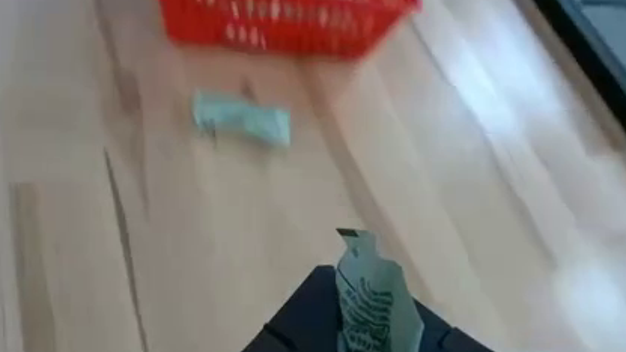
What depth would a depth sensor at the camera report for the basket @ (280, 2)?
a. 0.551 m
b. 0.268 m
b. 0.268 m
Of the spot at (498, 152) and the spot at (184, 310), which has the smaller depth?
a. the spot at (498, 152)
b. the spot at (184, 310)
b. the spot at (184, 310)
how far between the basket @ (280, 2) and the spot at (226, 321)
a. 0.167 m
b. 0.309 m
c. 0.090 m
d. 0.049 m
a. 0.167 m
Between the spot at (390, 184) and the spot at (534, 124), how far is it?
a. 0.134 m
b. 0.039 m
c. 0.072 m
a. 0.134 m
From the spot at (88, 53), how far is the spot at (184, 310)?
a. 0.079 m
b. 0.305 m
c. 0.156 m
c. 0.156 m
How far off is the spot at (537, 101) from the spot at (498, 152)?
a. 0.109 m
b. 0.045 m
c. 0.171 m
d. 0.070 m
d. 0.070 m
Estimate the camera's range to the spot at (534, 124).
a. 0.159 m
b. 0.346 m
b. 0.346 m
